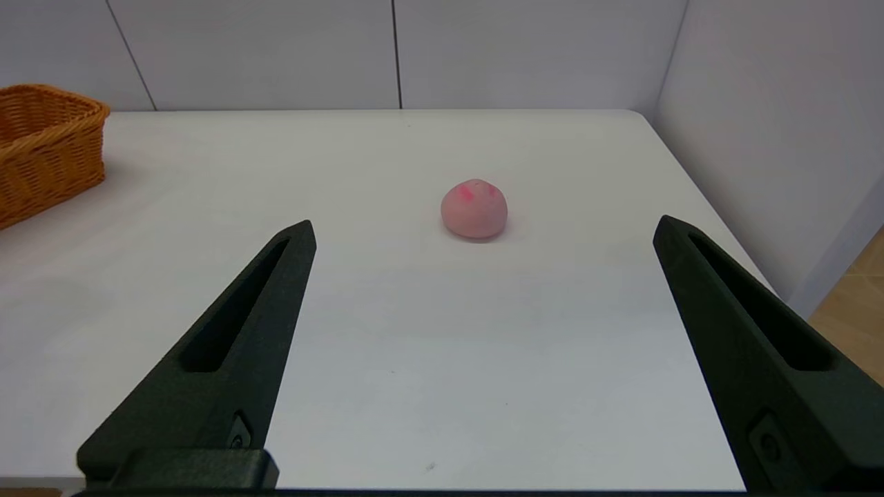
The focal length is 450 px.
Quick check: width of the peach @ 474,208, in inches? Probably around 2.5 inches.
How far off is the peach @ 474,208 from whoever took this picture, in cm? It's about 40.0 centimeters away.
